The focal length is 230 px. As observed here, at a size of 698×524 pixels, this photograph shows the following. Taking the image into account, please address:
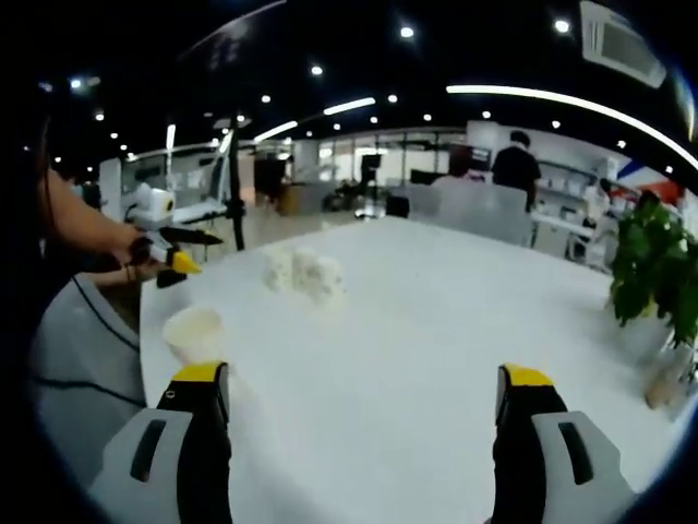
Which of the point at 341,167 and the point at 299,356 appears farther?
the point at 341,167

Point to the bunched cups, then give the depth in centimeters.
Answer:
[302,273], 44.1 centimeters

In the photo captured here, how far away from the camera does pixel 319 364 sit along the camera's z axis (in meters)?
0.279

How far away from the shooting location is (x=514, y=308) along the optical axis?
0.400 m

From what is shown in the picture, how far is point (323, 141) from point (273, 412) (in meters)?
6.137

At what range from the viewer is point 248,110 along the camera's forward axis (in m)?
3.860

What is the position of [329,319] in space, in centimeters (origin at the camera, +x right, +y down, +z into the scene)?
(-5.1, 9.0, 37.7)

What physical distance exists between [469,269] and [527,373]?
0.571 metres

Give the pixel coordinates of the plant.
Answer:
[654, 273]

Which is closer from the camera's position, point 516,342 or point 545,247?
point 516,342

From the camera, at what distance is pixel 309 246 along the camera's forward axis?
74.9 cm

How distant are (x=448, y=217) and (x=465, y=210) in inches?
3.79

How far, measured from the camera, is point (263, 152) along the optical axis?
5121mm

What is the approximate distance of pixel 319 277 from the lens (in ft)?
1.284

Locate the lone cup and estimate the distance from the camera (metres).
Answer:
(194, 331), 0.202 metres

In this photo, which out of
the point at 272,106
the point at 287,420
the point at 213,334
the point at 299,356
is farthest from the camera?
the point at 272,106

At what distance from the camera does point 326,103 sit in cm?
407.0

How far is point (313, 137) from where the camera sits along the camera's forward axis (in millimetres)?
5204

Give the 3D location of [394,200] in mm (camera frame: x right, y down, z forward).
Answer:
(673, -1300, 4458)

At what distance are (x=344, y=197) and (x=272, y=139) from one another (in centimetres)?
251.7
